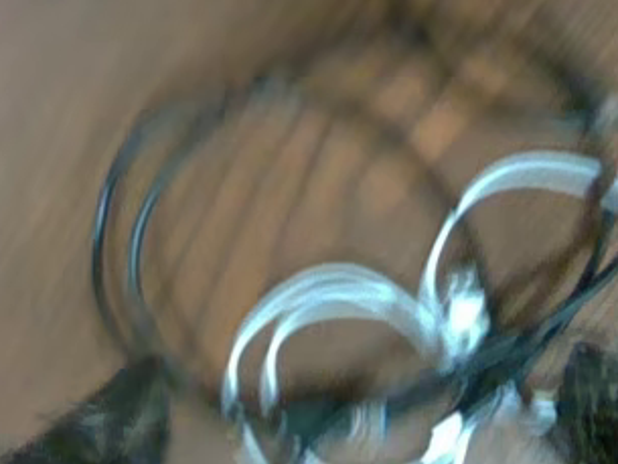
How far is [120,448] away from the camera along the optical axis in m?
0.082

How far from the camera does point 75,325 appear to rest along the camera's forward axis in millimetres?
311

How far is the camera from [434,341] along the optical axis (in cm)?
26.4

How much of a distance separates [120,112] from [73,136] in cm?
2.7

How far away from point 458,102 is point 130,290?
0.547 ft

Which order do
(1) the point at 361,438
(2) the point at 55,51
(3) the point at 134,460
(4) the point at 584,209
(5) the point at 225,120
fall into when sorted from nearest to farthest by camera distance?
(3) the point at 134,460 < (4) the point at 584,209 < (1) the point at 361,438 < (5) the point at 225,120 < (2) the point at 55,51

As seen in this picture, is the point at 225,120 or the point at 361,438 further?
the point at 225,120

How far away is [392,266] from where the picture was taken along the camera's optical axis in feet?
0.886

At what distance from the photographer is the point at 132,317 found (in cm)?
30.3

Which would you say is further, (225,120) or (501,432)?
(225,120)

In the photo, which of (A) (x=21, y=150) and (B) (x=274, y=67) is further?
(A) (x=21, y=150)

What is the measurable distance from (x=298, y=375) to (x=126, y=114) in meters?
0.143

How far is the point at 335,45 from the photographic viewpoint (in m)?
0.281

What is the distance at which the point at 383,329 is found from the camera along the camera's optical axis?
27.0 cm

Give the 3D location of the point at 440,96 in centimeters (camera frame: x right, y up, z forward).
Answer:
(5.5, 5.6, 26.7)

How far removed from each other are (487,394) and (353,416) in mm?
54

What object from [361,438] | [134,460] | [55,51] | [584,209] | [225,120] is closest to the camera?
[134,460]

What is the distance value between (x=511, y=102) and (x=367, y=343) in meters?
0.114

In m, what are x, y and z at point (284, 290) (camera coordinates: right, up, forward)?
(-0.010, -0.024, 0.283)

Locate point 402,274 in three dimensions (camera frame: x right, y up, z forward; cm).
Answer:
(3.8, -1.7, 26.9)

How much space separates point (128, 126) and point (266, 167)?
7.2cm

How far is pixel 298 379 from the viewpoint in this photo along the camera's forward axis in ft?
0.917

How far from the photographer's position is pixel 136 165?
306 millimetres
